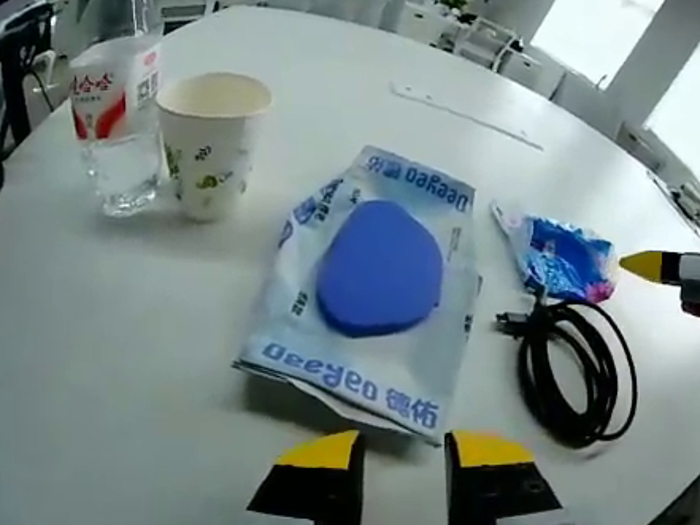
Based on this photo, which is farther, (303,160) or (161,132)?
(303,160)

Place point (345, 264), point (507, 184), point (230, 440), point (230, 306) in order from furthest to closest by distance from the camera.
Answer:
point (507, 184), point (345, 264), point (230, 306), point (230, 440)

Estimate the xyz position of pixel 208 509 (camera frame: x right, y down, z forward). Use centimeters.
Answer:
(-6.8, 10.4, 10.8)

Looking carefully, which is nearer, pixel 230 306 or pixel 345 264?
pixel 230 306

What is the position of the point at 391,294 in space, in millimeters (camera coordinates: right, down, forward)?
(24, 19, 196)

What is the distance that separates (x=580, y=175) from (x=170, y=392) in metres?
0.669

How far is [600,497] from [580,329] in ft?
0.449

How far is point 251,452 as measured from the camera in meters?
0.131

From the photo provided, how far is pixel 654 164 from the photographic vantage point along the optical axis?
1672mm

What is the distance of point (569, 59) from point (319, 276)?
14.015ft

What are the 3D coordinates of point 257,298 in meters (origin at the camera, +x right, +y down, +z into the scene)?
(-0.052, 0.020, 0.185)

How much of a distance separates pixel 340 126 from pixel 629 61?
136.98 inches

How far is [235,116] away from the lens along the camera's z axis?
0.153 meters

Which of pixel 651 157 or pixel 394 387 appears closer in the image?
pixel 394 387

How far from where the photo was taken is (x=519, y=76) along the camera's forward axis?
2.759 metres

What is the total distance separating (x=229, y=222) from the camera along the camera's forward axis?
0.214 meters

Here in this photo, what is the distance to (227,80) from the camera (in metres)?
0.186

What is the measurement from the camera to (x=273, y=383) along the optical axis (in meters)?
0.156

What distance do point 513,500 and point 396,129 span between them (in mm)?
378

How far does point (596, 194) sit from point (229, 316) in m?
0.601

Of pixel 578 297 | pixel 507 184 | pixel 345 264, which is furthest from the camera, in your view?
pixel 507 184

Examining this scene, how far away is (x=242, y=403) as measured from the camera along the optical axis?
0.476ft

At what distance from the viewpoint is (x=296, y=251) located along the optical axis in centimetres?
20.1
